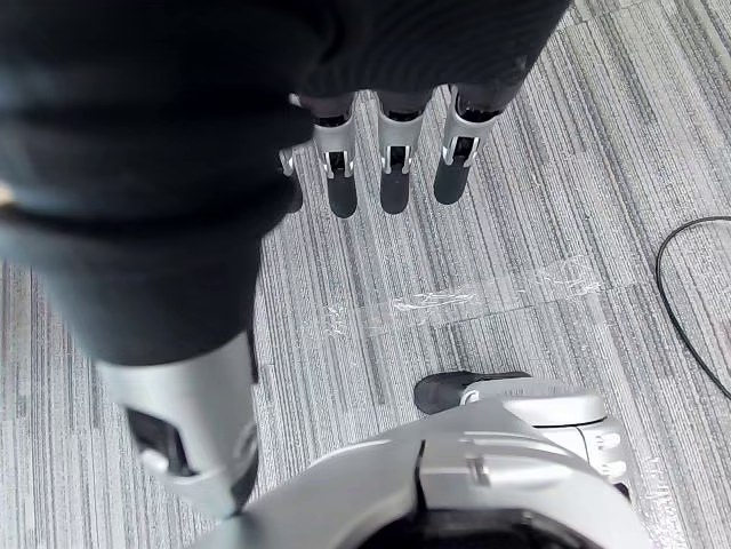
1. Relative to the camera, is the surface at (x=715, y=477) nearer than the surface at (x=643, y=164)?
Yes
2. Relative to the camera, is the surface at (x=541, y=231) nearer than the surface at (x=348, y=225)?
Yes
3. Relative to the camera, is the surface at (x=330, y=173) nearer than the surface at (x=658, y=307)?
Yes
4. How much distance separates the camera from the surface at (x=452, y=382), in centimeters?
51.0 centimetres
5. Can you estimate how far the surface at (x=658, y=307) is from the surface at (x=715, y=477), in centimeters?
23.7 centimetres
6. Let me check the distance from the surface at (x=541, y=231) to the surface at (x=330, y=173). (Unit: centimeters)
51.0 centimetres
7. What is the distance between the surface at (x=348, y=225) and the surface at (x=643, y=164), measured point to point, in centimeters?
47.8 centimetres
